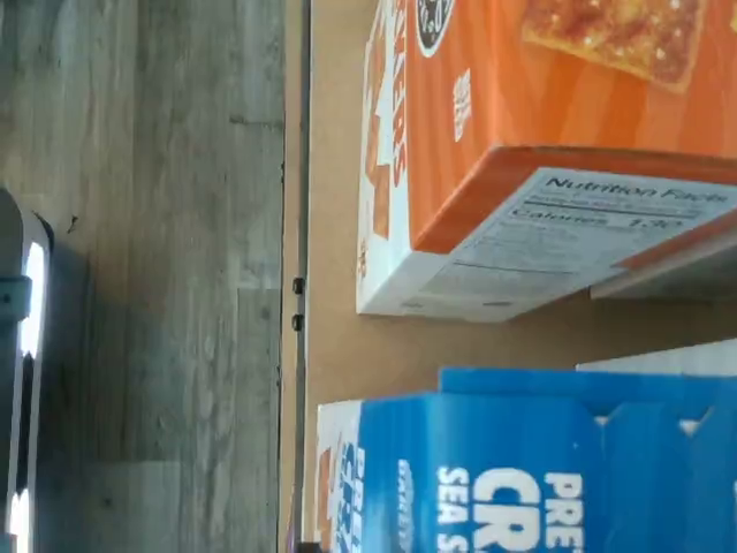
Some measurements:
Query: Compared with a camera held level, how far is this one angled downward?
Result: 78 deg.
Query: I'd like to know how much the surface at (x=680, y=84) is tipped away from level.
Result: 4 deg.
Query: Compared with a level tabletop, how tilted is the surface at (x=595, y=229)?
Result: 90 deg.
